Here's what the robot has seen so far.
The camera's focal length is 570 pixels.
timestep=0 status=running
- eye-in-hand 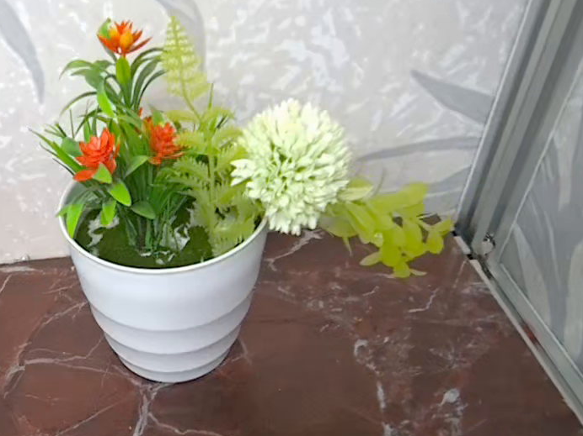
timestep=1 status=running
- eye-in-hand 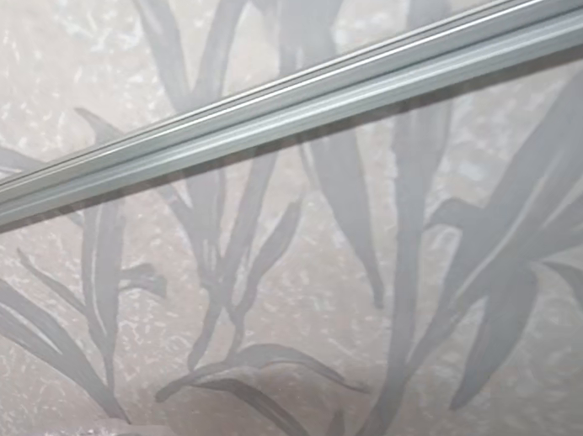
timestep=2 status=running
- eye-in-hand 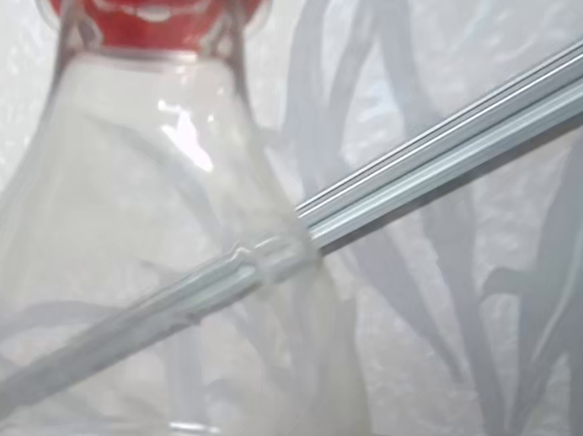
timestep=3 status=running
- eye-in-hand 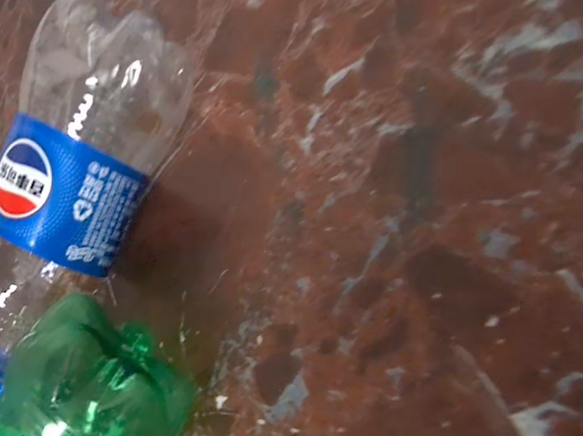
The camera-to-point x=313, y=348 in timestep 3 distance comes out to 18.6 cm.
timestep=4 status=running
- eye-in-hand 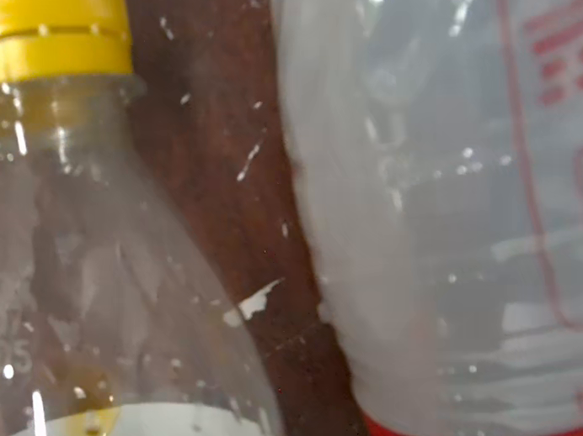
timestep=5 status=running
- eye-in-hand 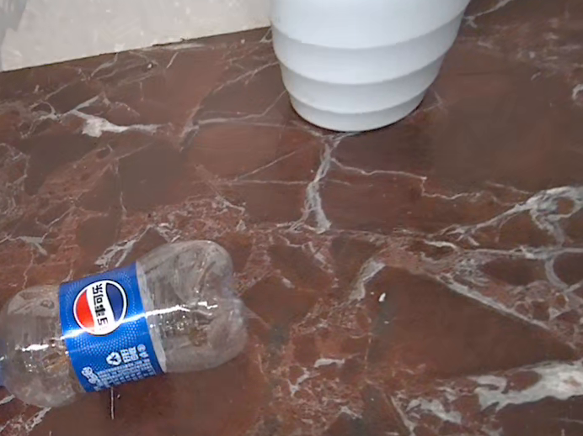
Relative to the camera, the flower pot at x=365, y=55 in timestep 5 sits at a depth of 37.4 cm.
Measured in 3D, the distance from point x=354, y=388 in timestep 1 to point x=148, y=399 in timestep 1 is 21.2 cm.
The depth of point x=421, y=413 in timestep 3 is 16.7 cm.
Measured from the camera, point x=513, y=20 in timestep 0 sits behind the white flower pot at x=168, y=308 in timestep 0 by 18.6 cm.
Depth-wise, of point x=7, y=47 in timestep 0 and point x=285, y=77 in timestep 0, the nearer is point x=7, y=47 in timestep 0.
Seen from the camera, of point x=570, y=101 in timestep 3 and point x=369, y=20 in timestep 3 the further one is point x=369, y=20 in timestep 3.
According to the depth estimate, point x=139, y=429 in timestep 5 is 27.5 cm from the camera.
